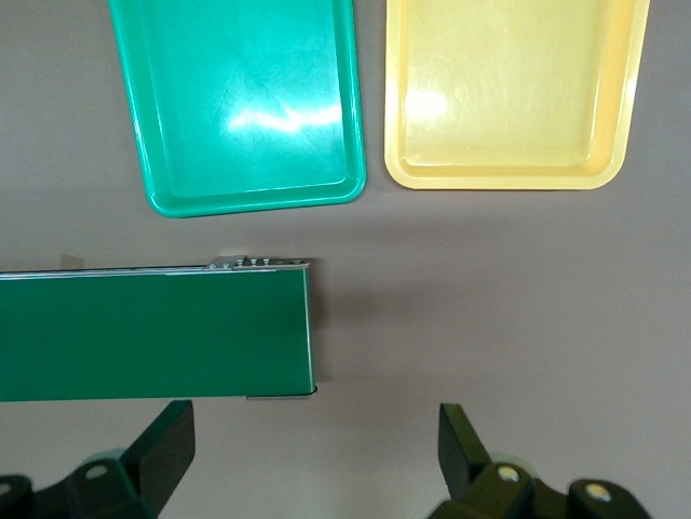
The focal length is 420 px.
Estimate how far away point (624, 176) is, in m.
0.484
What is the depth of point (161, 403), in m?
0.567
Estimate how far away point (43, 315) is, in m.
0.463
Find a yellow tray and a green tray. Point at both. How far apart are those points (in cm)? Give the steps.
Yellow tray: at (510, 92), depth: about 46.6 cm
Green tray: at (241, 87), depth: about 47.1 cm
Gap in the image plane: about 30.3 cm
Depth gap = 47.1 - 46.6 = 0.5 cm
Distance = sqrt(gap in the image plane^2 + depth gap^2) = sqrt(30.3^2 + 0.5^2) = 30.3 cm
